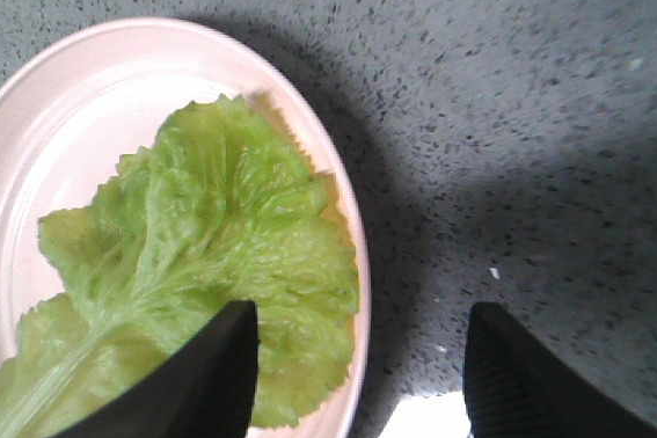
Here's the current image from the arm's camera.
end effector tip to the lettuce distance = 9 centimeters.
